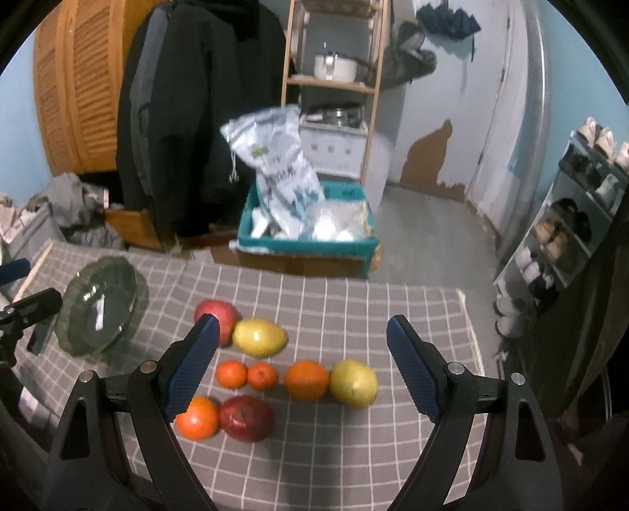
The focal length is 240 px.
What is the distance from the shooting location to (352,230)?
61.7cm

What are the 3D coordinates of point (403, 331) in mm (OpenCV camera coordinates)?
(42, 33, 94)

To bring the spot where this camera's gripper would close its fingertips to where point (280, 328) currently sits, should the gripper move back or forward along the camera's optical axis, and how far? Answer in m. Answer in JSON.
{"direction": "forward", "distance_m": 0.227}

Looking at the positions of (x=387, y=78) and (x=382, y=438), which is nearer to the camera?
(x=382, y=438)

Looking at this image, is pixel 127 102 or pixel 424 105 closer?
pixel 127 102

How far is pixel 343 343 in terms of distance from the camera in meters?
0.388

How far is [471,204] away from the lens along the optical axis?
4.961 feet

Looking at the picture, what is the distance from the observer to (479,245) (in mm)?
1221

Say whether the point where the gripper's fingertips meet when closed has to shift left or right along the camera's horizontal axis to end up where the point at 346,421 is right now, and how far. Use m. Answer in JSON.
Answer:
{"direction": "right", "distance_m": 0.061}

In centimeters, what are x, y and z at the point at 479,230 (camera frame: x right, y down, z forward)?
(119.6, -16.1, 133.8)

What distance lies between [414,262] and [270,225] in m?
0.759

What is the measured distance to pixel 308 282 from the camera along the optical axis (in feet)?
1.444

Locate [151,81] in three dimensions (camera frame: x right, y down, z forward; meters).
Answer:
(-0.415, -0.468, 0.431)

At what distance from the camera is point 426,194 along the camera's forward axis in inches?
63.28

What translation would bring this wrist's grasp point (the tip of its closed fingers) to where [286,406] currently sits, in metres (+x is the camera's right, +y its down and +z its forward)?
(-0.027, 0.187, 0.177)

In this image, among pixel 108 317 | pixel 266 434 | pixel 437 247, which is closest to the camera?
pixel 266 434

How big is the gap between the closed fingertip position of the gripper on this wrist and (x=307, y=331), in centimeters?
28.8

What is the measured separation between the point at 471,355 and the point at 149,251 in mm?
1233

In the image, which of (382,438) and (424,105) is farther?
(424,105)

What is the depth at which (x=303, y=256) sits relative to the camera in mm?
606

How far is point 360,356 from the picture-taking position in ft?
1.220

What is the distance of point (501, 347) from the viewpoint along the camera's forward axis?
0.733 metres

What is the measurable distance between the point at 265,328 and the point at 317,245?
0.292 m

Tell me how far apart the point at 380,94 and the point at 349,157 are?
422 millimetres

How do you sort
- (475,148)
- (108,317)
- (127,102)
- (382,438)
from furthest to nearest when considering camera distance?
(475,148) → (127,102) → (108,317) → (382,438)

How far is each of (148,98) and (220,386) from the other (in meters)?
0.707

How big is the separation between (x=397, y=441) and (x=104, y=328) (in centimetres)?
55.8
